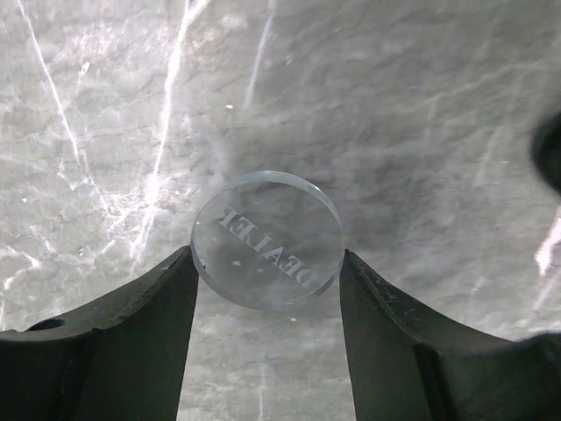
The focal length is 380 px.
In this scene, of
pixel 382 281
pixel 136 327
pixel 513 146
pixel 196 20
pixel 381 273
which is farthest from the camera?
pixel 381 273

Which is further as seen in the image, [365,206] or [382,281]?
[365,206]

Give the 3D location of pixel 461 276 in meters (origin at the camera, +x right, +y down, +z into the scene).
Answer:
(0.089, 0.033, 0.184)

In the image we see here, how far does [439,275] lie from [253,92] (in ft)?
0.403

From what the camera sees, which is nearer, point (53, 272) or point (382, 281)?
point (382, 281)

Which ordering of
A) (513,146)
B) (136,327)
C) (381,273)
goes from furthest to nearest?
1. (381,273)
2. (513,146)
3. (136,327)

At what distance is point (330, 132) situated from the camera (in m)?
0.155

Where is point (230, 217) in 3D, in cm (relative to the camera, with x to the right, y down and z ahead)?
(-1.7, 0.2, 13.2)

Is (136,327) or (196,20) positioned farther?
(196,20)

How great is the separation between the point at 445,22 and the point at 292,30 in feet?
0.189

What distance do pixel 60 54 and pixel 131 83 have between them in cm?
2.7

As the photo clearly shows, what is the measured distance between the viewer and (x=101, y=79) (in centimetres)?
14.5

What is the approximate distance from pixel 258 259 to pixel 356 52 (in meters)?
0.086

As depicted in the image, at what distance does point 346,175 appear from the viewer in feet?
0.532

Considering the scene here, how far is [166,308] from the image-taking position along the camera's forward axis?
0.100 m

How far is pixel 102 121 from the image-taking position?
5.95 inches

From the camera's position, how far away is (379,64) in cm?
14.5

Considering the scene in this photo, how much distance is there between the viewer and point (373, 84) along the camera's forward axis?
0.485 ft

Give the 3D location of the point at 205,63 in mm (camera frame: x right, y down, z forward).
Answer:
(-28, -56, 144)

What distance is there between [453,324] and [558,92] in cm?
12.8

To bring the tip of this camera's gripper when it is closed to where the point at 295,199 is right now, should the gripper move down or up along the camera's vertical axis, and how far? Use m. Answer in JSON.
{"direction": "up", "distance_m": 0.022}

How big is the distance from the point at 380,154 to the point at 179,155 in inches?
3.31

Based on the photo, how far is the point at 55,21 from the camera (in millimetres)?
137

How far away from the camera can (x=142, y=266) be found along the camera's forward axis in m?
0.176

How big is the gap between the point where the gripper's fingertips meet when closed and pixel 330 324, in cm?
6.6

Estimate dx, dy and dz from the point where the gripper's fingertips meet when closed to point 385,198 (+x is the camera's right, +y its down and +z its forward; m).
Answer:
(0.050, -0.024, 0.017)

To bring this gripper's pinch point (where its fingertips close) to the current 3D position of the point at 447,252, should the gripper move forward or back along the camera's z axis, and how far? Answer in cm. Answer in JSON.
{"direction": "forward", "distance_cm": 2.9}
